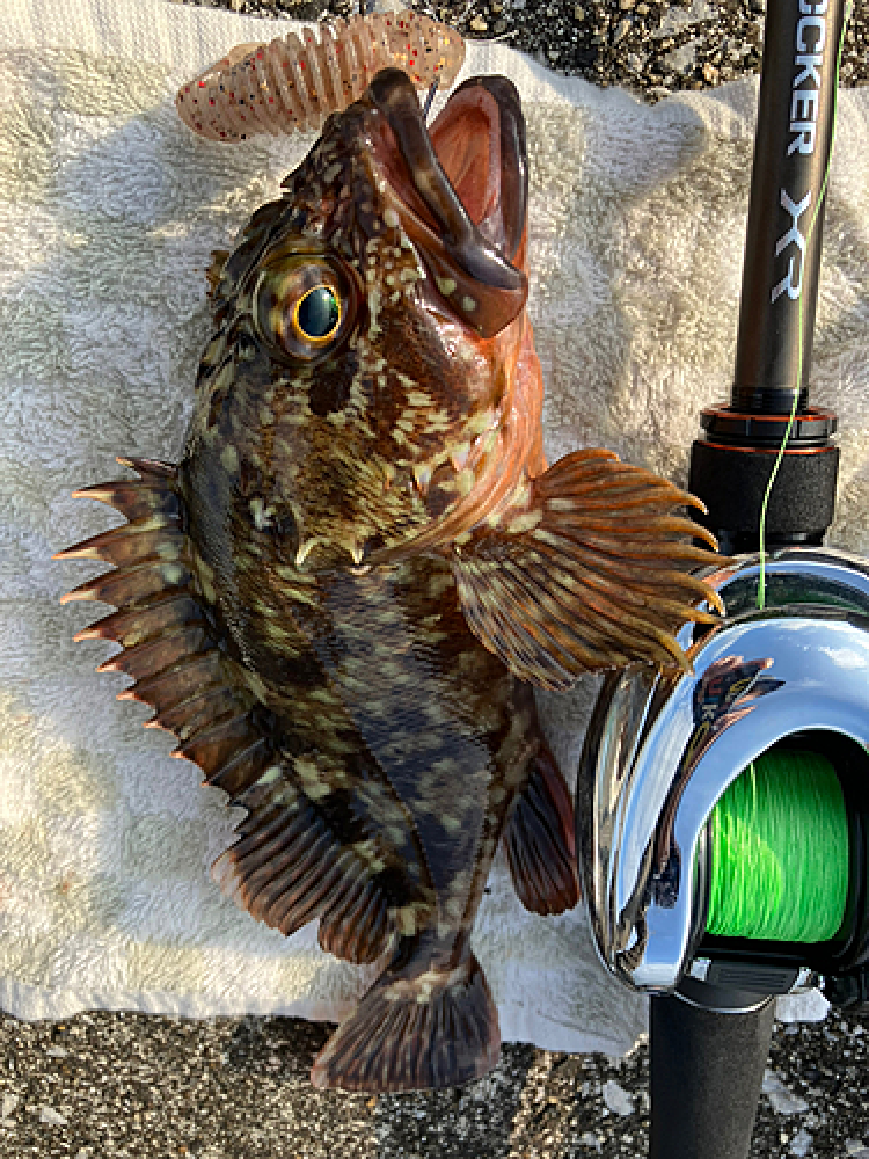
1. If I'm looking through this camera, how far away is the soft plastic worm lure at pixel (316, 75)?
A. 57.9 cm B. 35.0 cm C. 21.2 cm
C
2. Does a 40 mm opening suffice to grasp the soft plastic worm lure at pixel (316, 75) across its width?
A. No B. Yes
B
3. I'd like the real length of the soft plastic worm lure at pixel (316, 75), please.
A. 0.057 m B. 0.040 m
A
